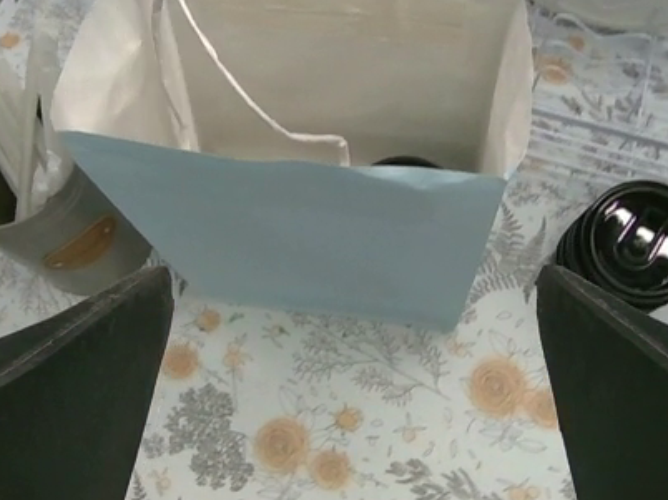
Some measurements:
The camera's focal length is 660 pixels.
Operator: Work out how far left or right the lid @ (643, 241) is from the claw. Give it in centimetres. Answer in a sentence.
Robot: For the fingers to line up with the lid @ (643, 241), the hand should shift 21.0 centimetres to the right.
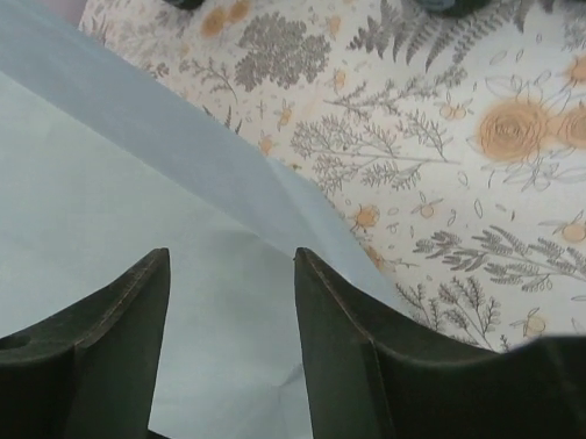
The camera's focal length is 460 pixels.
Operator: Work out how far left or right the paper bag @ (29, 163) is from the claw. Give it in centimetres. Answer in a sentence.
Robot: For the fingers to line up with the paper bag @ (29, 163), the hand should shift 7.7 centimetres to the left.
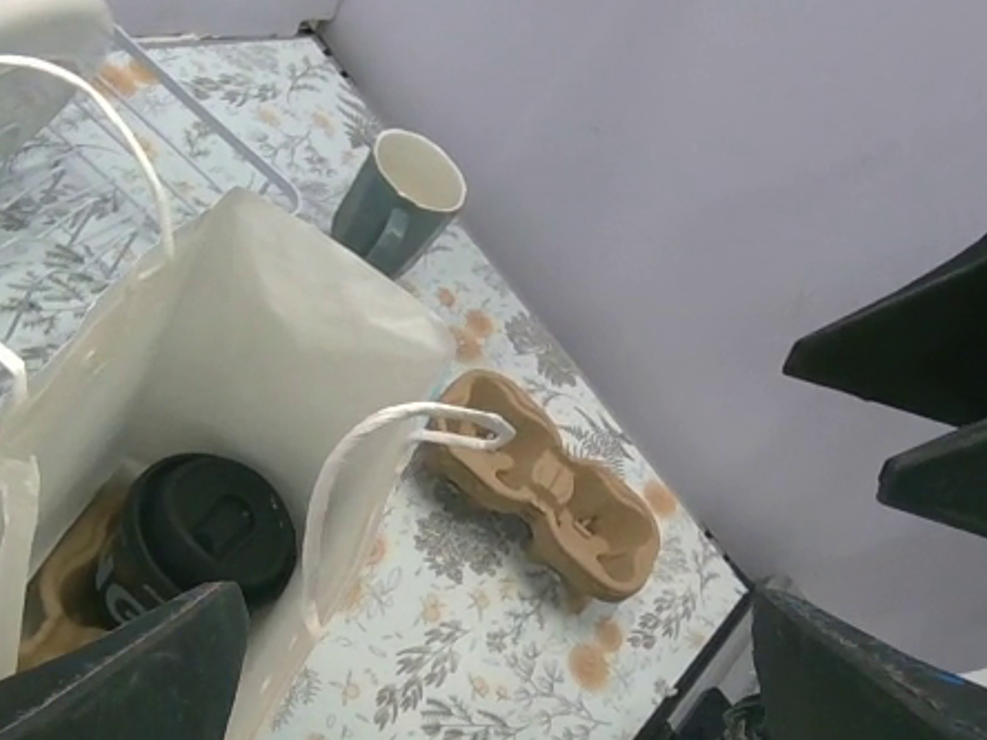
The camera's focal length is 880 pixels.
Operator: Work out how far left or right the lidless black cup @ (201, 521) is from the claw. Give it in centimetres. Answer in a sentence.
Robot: For the fingers to line up with the lidless black cup @ (201, 521), the hand should shift 14.5 centimetres to the left.
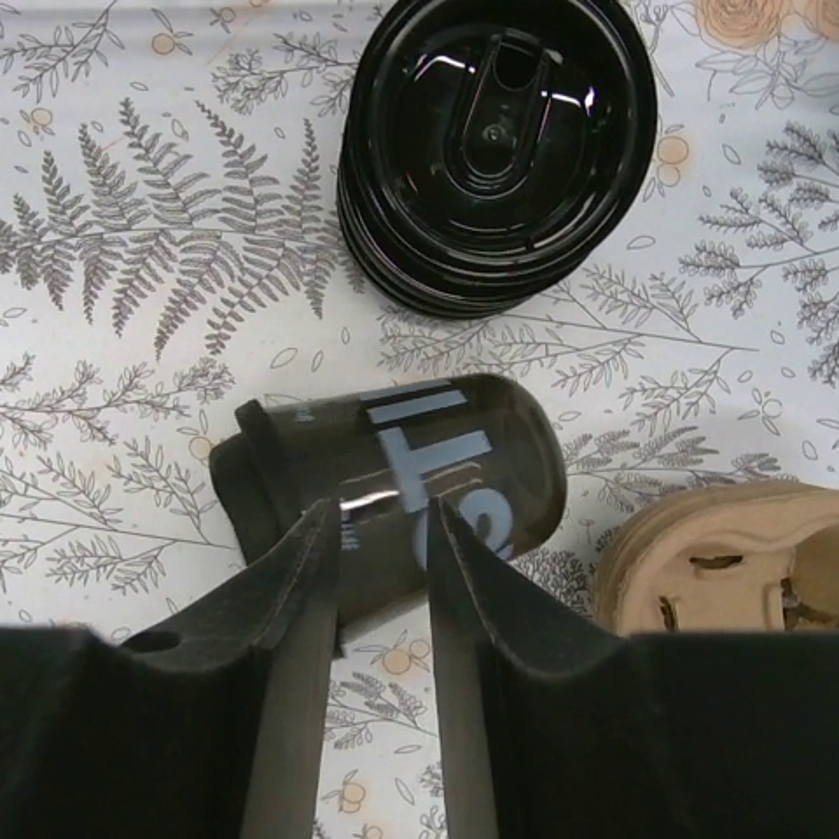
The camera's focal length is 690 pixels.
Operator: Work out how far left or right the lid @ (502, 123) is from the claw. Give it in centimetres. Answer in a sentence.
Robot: For the fingers to line up with the lid @ (502, 123), the hand should shift 3.6 centimetres to the right.
